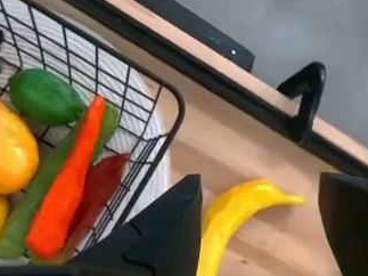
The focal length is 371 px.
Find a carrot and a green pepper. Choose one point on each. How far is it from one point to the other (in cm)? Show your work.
Carrot: at (67, 187), depth ≈ 33.0 cm
Green pepper: at (46, 181), depth ≈ 33.8 cm
Difference across the image ≈ 2.4 cm
Depth difference = 33.8 - 33.0 = 0.8 cm
Straight-line distance = √(difference across the image² + depth difference²) = √(2.4² + 0.8²) = 2.5 cm
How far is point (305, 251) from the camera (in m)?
0.43
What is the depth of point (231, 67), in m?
0.44
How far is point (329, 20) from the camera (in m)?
1.52
